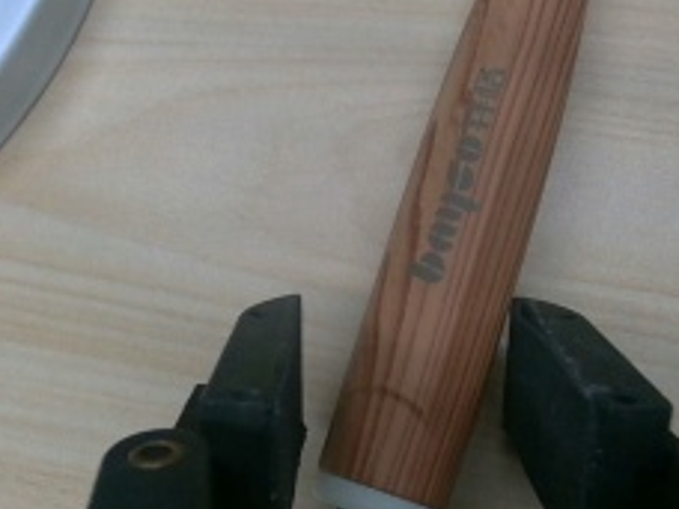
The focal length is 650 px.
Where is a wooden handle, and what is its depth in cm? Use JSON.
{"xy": [400, 427], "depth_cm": 9.4}
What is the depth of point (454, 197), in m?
0.102
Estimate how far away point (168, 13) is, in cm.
13.5
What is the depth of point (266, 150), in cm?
12.8
